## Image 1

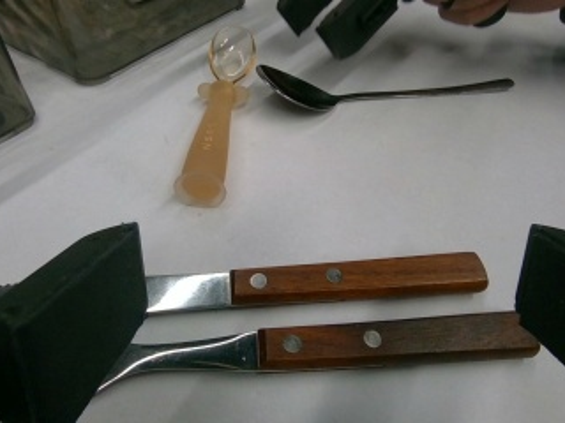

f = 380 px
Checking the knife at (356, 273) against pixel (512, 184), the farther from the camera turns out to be pixel (512, 184).
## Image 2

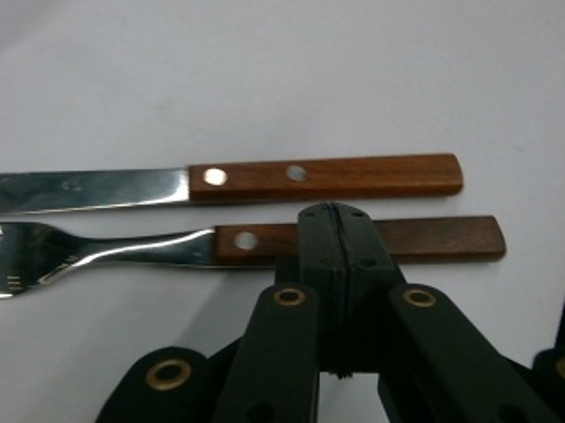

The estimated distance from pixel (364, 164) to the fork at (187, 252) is 2.7 in.
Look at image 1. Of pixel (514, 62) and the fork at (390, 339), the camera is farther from pixel (514, 62).
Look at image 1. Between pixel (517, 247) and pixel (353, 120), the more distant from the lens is pixel (353, 120).
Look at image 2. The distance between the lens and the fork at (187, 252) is 4.8 in.
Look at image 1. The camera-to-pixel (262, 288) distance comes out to 5.3 in.
